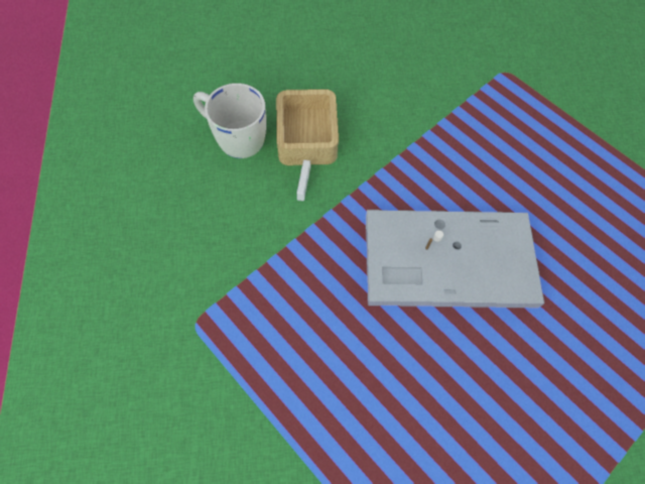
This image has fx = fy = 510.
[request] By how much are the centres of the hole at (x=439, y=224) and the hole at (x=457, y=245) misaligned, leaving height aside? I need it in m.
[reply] 0.035
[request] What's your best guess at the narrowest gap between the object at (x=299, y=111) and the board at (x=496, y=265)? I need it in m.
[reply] 0.095
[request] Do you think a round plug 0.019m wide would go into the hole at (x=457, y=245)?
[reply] No
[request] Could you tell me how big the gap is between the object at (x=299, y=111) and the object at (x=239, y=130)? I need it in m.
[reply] 0.015
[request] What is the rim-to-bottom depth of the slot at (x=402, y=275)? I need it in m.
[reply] 0.005
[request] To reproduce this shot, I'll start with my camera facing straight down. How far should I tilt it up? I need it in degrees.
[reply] 25
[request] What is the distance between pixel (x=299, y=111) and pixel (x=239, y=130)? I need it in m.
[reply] 0.127
